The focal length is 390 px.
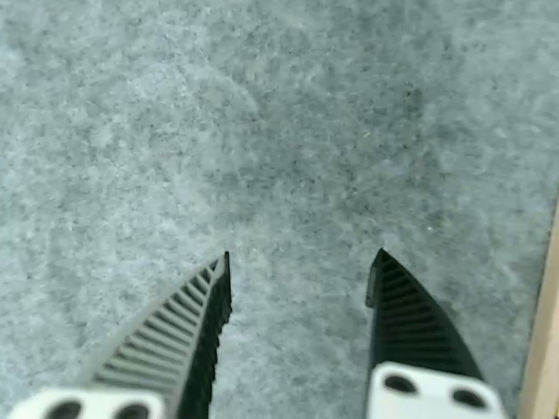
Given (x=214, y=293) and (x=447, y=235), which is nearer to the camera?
(x=214, y=293)

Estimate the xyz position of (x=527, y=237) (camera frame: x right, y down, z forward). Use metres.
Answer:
(0.098, 0.012, 0.155)

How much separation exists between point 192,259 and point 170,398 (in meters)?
0.081

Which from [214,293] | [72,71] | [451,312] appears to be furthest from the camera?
[451,312]

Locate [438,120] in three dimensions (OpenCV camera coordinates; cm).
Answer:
(5.9, -3.2, 14.6)

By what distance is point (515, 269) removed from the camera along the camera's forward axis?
157 millimetres

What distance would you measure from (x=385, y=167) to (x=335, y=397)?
9.7 centimetres

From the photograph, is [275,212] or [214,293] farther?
[275,212]

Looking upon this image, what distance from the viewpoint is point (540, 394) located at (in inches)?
6.24

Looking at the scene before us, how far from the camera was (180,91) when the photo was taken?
0.464ft

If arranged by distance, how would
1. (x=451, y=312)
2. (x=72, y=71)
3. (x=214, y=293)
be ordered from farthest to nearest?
(x=451, y=312) > (x=72, y=71) > (x=214, y=293)

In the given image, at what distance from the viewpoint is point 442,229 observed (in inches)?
6.02

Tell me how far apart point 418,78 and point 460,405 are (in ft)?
0.366

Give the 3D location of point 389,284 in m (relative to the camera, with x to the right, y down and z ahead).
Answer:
(0.030, 0.021, 0.106)

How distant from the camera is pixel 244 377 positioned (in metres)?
0.162

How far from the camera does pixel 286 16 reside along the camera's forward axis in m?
0.138

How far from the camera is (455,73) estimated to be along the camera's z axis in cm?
14.3

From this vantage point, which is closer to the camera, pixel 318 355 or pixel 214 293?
pixel 214 293

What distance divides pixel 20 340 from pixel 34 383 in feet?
0.065

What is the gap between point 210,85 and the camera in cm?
14.1

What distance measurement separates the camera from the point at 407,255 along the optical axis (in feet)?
0.506

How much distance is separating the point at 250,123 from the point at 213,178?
24mm

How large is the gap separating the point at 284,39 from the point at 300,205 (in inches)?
2.35
